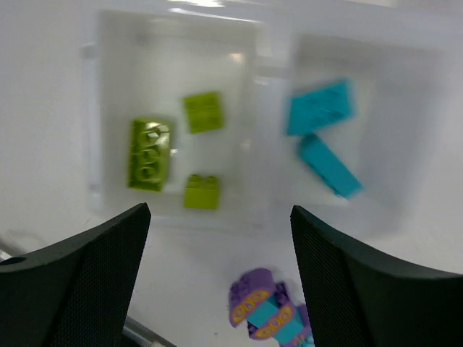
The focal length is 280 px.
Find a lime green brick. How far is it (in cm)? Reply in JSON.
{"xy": [203, 108], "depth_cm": 25.1}
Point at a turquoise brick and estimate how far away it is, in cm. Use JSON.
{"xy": [268, 309], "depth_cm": 29.2}
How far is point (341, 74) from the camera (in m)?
0.254
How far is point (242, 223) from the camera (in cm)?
24.7
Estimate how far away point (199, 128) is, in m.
0.250
